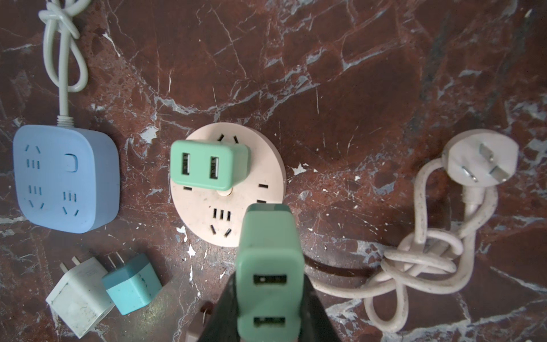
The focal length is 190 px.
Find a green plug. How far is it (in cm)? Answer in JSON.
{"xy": [270, 257], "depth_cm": 7.0}
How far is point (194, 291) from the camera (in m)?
0.215
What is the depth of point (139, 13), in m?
0.186
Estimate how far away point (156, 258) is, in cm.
21.8
